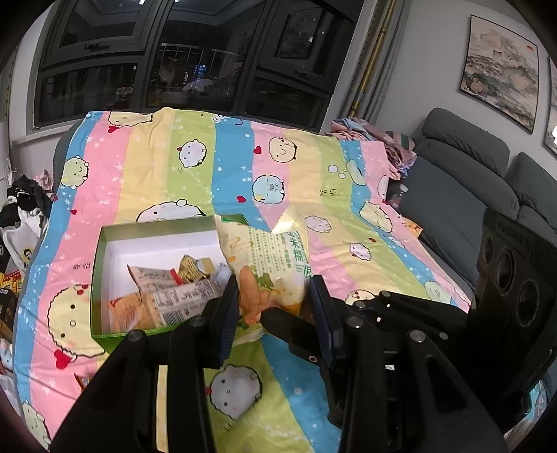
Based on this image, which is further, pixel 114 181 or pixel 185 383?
pixel 114 181

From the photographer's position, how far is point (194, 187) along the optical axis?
0.52 metres

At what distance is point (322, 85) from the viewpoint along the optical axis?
1231mm

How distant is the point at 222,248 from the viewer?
11.8cm

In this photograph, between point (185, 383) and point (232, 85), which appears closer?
point (185, 383)

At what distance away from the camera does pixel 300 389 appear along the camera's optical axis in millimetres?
226

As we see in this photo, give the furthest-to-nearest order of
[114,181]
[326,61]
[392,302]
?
[326,61], [114,181], [392,302]

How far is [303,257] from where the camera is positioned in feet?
0.40

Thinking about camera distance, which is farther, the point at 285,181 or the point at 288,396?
the point at 285,181

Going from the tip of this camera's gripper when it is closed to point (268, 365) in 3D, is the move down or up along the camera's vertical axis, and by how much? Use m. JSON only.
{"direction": "down", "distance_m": 0.156}

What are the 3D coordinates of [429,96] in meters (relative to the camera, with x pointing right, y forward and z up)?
(1.002, 0.950, 0.873)

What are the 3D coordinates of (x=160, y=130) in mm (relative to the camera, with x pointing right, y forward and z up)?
(-307, 451, 251)

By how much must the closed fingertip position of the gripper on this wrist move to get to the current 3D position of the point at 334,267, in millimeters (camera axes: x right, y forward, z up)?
(123, 325, -53)

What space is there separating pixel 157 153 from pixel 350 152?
686 millimetres

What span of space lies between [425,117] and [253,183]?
1.28 m

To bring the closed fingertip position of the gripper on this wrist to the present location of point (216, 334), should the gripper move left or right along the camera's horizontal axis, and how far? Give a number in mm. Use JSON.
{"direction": "left", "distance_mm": 24}

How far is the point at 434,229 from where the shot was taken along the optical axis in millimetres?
729

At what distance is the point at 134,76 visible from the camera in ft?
2.17

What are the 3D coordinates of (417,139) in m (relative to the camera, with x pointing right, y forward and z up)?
(0.908, 1.094, 0.579)

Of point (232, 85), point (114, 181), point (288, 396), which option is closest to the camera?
point (288, 396)

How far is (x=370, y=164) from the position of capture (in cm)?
79.7

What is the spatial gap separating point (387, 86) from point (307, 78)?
1.998ft

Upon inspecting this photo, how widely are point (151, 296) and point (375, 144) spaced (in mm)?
931

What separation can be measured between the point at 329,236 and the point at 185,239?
0.36m

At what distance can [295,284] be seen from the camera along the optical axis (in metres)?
0.11

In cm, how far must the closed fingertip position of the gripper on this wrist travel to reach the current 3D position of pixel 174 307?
17.7

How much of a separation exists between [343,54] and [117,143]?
153.7 cm
